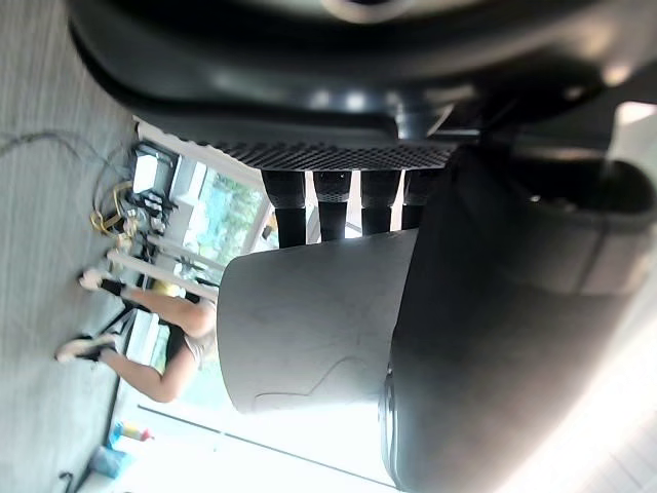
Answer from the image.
Operator: Point (335,180) or point (177,62): which one is nearer the camera? Use a full sentence.
Robot: From the camera's viewpoint, the closer of point (335,180) and point (177,62) is point (177,62).
Operator: Could you estimate how far point (240,264) is from the camera? Tell me briefly.
Robot: The depth at point (240,264) is 11 cm.
Operator: Which has the larger distance to the camera, point (324,198) or point (527,79)? Use a full sentence.
Robot: Of point (324,198) and point (527,79), the camera is farther from point (324,198).
Operator: Give me the range from the camera to point (531,438). Use a full sentence.
Robot: From the viewpoint of this photo, point (531,438) is 6 cm away.
Operator: how far point (240,264) from point (324,198)
Use a full sentence.
Robot: Measured point to point, point (240,264) and point (324,198) are 5 cm apart.
Operator: Measure the straight-line distance from point (527,79) to point (381,400). Tell me briefly.
Robot: The estimated distance from point (381,400) to point (527,79) is 8 cm.
Operator: Work out how far point (381,400) is from the camera's viewpoint. Tell me briefly.
Robot: From the lens, point (381,400) is about 9 cm away.
Operator: Quick check: how far is point (531,438) from point (335,180)? Tell me briefly.
Robot: The estimated distance from point (335,180) to point (531,438) is 10 cm.
